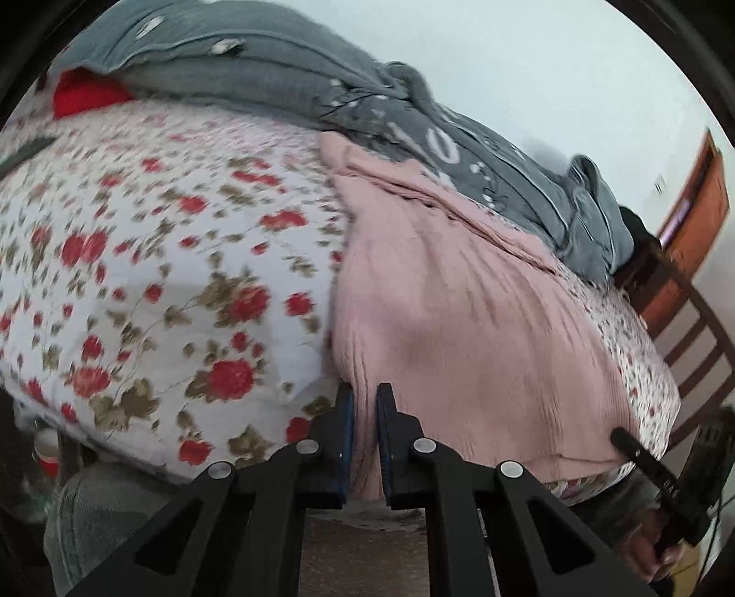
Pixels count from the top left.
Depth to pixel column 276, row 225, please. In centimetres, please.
16.9 centimetres.
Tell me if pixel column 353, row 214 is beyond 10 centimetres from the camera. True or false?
True.
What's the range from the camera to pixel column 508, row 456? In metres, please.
0.142 metres.
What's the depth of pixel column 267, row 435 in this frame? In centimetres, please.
11.1 centimetres.
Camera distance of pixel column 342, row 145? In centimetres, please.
33.3 centimetres.
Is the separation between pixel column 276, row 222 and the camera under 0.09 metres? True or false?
False.
